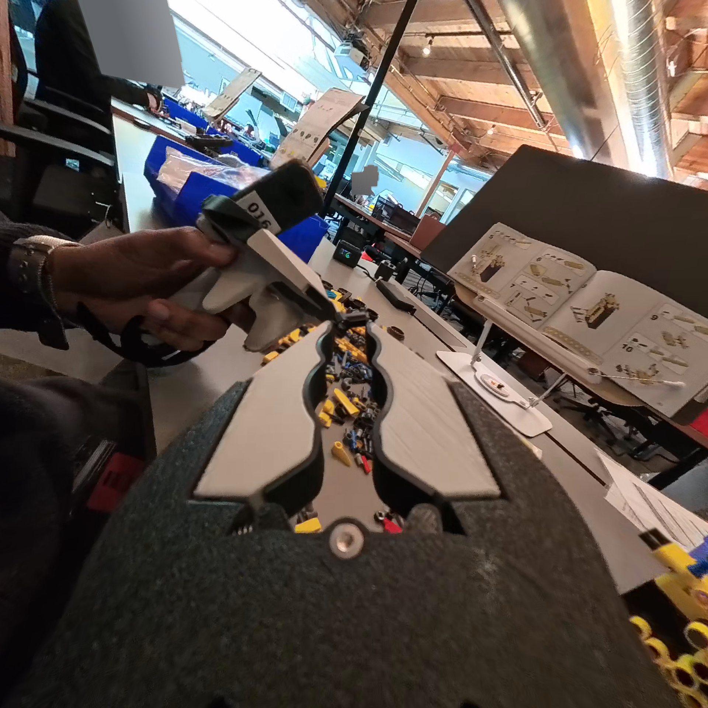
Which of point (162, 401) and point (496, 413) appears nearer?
point (162, 401)

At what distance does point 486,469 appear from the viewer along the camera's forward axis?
0.069m

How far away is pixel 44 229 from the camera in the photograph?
0.729 ft

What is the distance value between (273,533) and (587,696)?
0.157 ft

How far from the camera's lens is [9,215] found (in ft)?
2.674

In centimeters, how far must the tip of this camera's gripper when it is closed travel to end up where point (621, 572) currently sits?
40.4

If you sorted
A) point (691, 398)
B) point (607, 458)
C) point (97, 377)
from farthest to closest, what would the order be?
point (97, 377), point (607, 458), point (691, 398)

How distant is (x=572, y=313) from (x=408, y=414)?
0.480 metres

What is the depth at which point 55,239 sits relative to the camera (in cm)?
21.1

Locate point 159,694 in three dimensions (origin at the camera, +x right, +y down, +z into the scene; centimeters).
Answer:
(-2.4, 4.3, 3.7)

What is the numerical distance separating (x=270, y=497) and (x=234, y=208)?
177mm

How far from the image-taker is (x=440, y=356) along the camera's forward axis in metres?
0.598

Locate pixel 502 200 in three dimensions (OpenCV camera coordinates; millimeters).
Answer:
(278, -288, 556)

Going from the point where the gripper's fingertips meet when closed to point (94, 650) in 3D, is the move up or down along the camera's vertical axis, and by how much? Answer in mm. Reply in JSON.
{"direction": "down", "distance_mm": 56}

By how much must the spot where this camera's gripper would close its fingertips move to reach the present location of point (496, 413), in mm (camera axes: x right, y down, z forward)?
(241, 115, 351)

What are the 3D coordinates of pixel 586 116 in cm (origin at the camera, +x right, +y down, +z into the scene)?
(259.3, -265.0, 331.8)

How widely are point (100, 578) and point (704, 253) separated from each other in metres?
0.639

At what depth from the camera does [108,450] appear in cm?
19.6

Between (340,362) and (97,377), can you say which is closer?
(340,362)

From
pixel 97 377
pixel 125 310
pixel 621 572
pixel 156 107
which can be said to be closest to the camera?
pixel 125 310

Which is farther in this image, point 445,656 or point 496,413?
point 496,413

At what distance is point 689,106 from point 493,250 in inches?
186.52

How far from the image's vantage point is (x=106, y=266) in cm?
20.0

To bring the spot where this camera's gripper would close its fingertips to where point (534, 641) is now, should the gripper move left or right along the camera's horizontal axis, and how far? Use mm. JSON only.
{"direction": "right", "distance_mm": 25}

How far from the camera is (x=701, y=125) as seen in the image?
356.8 cm

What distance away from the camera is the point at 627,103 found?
3.005 m

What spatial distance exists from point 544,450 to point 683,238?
353 mm
